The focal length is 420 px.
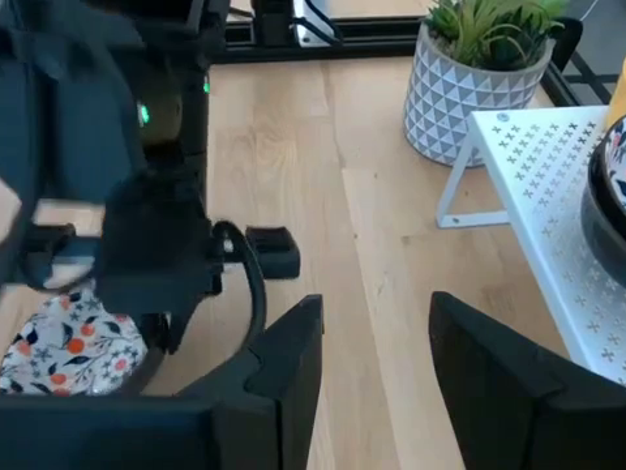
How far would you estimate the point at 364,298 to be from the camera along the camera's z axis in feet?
1.265

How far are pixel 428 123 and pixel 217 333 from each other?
11.88 inches

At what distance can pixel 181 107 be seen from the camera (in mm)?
230

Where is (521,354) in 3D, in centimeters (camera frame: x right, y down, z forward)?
(3.5, 2.0, 7.0)

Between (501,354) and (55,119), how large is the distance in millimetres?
168

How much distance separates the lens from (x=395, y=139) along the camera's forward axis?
0.505m

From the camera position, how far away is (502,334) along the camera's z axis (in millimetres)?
78

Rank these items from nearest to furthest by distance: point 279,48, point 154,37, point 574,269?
point 154,37
point 574,269
point 279,48

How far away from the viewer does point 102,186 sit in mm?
167

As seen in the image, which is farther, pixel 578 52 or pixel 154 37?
pixel 578 52

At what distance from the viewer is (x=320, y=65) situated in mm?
588

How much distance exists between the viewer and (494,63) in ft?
1.257

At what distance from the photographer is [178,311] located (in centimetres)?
21.9

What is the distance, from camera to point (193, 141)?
24.6 centimetres

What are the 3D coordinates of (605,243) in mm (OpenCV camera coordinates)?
(149, 4, 207)

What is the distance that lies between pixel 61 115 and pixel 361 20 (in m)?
0.559

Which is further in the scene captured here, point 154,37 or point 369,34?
point 369,34

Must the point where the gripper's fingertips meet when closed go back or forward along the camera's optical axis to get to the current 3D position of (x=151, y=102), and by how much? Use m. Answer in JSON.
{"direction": "forward", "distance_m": 0.079}

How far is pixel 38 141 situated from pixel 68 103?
0.060 feet

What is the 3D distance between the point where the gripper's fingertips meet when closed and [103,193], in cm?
12.0

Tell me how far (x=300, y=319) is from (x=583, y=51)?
2632mm

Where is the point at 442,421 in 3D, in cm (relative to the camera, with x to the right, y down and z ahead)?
(10.2, 14.6, 32.5)

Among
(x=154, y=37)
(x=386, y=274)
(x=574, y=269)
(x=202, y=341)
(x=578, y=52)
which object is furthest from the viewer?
(x=578, y=52)

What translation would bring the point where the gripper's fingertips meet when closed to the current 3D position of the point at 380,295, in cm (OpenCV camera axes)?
(4.6, 3.6, 27.8)

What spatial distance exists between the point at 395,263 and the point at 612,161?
0.693ft

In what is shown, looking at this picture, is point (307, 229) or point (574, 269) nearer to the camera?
point (574, 269)

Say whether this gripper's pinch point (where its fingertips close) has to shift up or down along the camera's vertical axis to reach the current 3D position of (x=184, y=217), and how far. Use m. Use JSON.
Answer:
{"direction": "up", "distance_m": 0.029}
